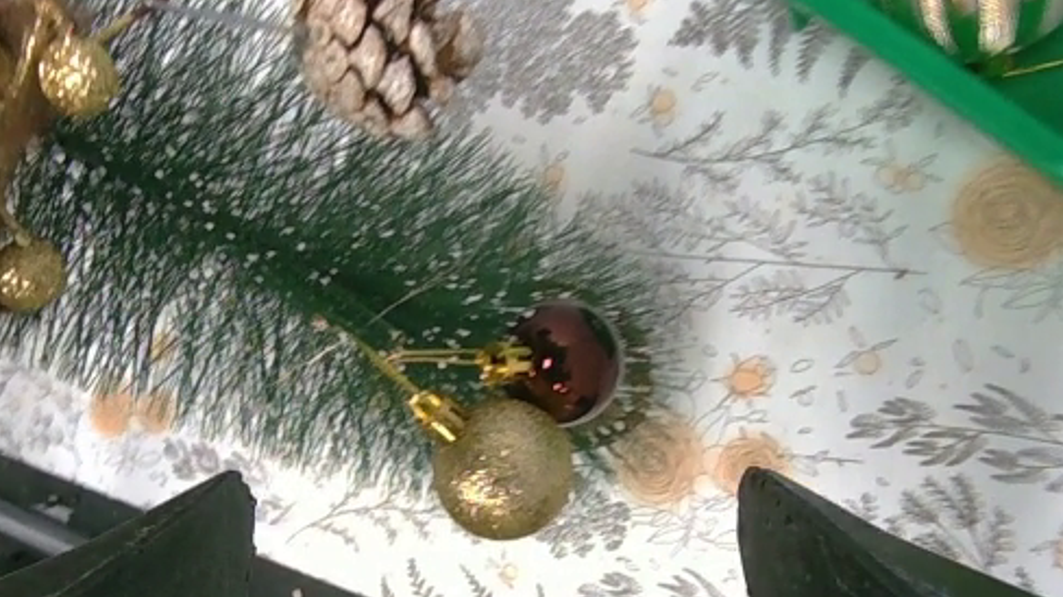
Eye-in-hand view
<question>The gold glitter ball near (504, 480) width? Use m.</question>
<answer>0.036 m</answer>
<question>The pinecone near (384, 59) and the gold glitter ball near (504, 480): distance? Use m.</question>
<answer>0.103 m</answer>
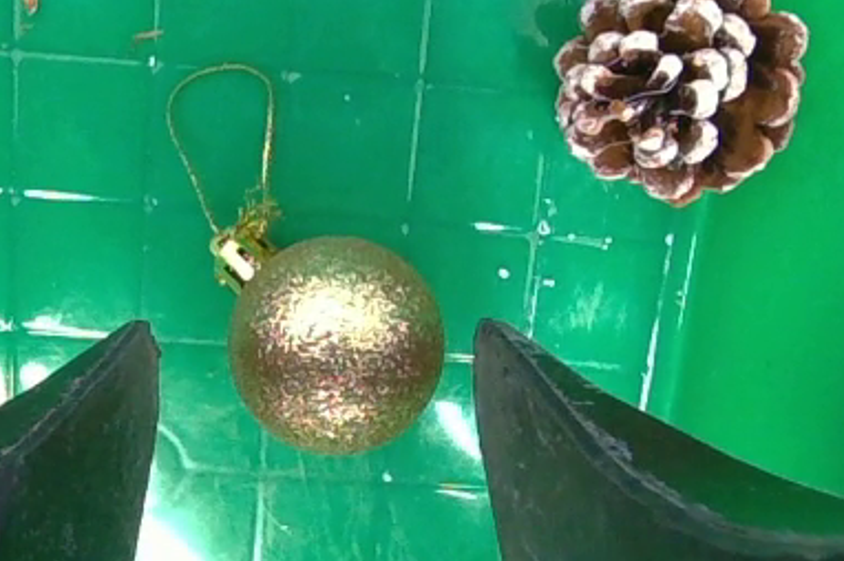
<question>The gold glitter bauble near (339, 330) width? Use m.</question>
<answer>0.036 m</answer>
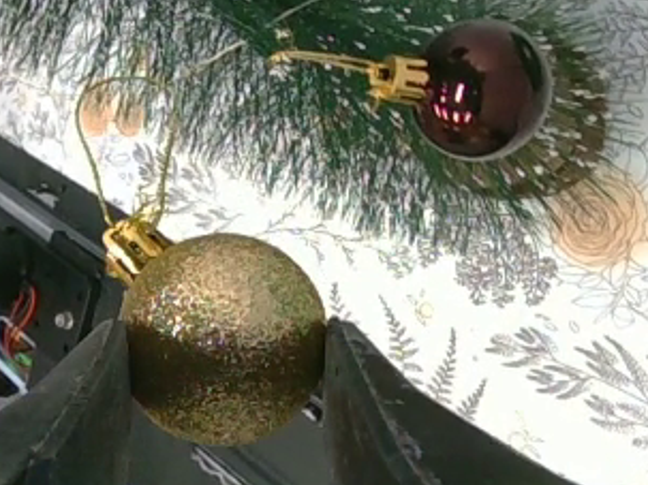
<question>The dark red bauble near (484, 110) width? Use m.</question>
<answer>0.032 m</answer>
